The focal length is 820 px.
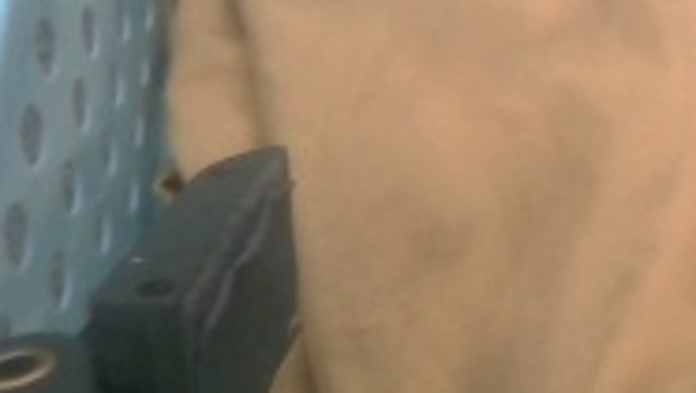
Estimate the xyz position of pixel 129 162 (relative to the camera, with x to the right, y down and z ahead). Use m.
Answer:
(-0.043, -0.007, 0.167)

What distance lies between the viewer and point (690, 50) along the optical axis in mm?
184

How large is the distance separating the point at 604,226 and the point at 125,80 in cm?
10.0

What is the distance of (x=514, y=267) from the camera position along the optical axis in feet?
0.511

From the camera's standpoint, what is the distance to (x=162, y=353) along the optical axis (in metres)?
0.070

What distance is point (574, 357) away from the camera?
0.144 meters

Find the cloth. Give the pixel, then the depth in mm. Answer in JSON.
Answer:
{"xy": [551, 211], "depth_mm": 161}

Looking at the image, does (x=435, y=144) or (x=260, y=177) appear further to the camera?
(x=435, y=144)

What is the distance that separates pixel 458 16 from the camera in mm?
183

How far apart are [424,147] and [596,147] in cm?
3.7

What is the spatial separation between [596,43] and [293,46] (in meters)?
0.070

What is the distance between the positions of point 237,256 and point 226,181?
0.017 metres

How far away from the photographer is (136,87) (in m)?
0.174

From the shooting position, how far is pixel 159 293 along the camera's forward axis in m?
0.073

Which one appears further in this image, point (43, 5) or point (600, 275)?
point (600, 275)

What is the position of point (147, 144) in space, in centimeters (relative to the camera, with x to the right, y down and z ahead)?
(-4.2, -1.2, 18.0)

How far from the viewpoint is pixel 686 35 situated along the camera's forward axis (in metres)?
0.186

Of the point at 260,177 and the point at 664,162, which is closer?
the point at 260,177
